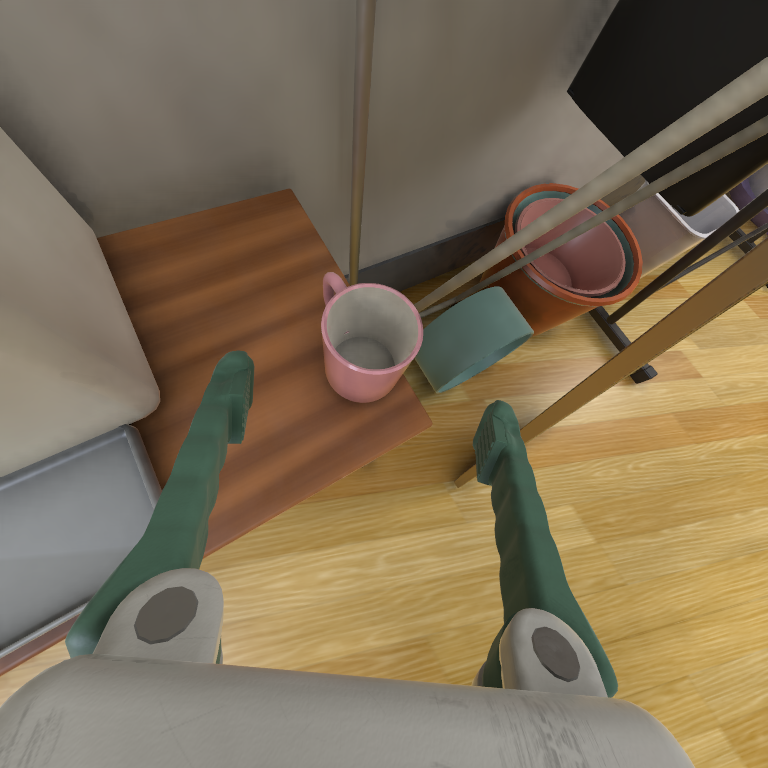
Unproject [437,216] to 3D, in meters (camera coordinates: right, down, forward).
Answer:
(0.113, -0.355, 0.669)

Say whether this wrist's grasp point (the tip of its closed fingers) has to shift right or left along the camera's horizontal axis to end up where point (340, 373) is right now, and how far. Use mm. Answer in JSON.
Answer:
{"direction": "left", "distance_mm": 28}

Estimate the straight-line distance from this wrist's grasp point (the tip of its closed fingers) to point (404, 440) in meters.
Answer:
0.148

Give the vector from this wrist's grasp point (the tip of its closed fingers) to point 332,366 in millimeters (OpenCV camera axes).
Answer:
(-34, -24, 80)

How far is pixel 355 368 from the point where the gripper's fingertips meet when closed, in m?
0.060

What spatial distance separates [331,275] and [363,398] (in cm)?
11.3

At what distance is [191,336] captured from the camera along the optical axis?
311 mm

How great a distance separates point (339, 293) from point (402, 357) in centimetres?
8.6

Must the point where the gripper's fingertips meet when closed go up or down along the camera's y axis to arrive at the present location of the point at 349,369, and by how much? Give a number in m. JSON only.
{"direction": "up", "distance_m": 0.021}

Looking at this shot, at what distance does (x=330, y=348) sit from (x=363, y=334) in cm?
10.2

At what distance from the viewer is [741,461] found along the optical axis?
88.1cm

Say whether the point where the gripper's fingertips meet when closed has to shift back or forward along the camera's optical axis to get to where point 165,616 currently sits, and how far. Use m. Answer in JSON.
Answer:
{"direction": "back", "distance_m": 0.120}

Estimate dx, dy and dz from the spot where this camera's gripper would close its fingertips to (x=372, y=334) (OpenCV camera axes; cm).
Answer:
(-0.5, -6.1, 15.2)

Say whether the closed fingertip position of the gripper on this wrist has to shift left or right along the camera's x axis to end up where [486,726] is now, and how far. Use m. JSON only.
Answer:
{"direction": "right", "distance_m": 0.022}

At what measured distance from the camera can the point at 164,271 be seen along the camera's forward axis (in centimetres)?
32.8

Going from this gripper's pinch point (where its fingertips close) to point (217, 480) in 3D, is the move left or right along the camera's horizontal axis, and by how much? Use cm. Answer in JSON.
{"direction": "left", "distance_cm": 4.8}

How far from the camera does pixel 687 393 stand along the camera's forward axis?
0.927 metres

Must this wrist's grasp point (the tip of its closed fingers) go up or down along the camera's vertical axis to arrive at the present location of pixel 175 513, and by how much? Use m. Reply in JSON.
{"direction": "down", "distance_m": 0.022}

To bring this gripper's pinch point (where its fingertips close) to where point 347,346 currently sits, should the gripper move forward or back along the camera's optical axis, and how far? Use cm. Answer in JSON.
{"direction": "forward", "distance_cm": 15.2}

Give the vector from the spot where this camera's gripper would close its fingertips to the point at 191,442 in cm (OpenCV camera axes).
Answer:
(-5.4, 0.9, -7.5)
